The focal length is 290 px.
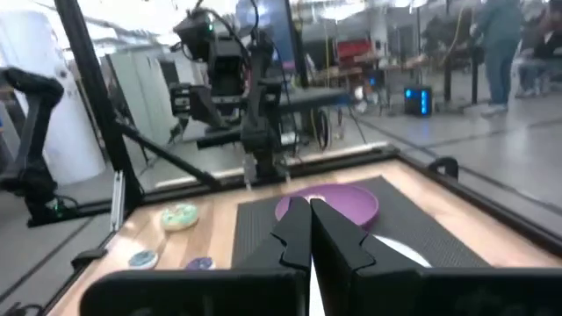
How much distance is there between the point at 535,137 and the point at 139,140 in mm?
3413

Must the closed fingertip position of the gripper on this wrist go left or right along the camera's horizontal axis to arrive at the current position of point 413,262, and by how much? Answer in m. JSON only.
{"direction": "right", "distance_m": 0.017}

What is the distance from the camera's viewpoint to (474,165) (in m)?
2.338

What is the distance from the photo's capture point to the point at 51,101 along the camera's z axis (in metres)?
0.724

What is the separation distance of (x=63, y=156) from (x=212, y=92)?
12.349 ft

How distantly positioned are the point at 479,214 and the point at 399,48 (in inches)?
154.36

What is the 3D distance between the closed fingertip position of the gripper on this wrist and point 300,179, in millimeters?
650

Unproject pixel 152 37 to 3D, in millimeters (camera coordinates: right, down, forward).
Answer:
(-1643, -1563, 3589)

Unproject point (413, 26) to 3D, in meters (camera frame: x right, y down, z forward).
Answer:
(1.734, -1.760, 3.719)

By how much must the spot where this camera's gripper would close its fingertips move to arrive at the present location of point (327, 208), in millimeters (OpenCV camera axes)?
(5, -2, -15)

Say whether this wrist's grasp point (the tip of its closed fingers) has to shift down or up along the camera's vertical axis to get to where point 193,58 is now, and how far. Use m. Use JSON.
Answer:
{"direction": "up", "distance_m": 0.199}

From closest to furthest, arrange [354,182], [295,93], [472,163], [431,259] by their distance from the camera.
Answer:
1. [431,259]
2. [354,182]
3. [295,93]
4. [472,163]

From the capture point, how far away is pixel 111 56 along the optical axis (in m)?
3.397

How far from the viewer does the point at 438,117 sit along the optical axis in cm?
369.3

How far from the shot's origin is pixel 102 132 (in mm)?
685

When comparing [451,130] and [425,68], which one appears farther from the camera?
[425,68]

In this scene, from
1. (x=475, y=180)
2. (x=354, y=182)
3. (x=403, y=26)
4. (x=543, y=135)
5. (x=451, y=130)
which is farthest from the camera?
(x=403, y=26)

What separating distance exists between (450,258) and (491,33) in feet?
12.823

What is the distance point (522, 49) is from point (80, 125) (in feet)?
16.544

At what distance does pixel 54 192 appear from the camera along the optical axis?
0.754 metres

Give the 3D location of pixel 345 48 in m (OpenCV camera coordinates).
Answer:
(0.889, -1.551, 3.942)

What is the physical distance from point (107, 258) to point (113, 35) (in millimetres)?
3712

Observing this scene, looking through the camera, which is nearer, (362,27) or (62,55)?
(62,55)

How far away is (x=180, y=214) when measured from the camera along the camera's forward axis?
616mm

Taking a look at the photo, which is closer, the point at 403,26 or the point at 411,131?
the point at 411,131

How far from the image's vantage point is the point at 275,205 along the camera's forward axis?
2.098ft

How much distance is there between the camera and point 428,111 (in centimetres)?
383.2
